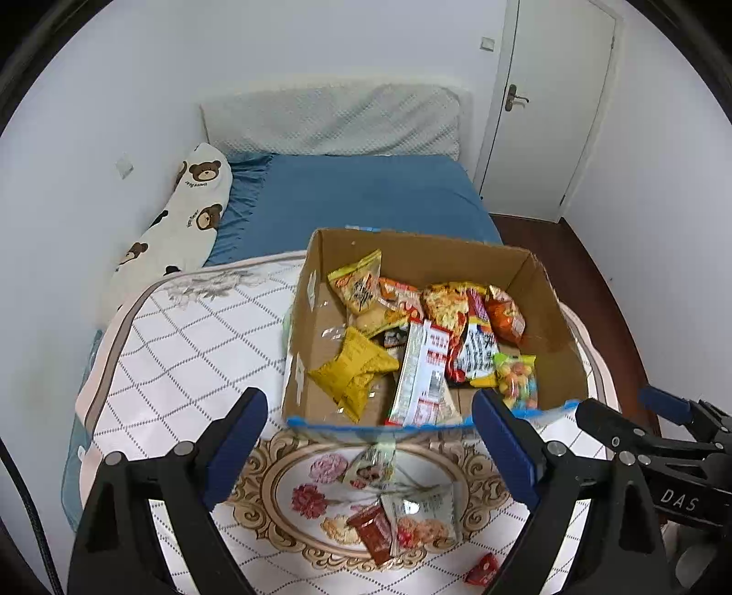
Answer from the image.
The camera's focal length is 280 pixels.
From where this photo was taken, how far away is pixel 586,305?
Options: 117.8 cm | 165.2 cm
165.2 cm

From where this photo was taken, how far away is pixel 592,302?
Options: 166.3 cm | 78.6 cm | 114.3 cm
166.3 cm

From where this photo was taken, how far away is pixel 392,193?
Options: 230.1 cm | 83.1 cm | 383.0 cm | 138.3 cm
138.3 cm

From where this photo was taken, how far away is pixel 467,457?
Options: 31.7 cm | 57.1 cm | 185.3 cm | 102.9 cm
31.7 cm

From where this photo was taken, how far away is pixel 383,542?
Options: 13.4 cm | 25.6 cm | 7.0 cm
25.6 cm

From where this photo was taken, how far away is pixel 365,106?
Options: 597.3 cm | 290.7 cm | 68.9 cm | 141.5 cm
141.5 cm

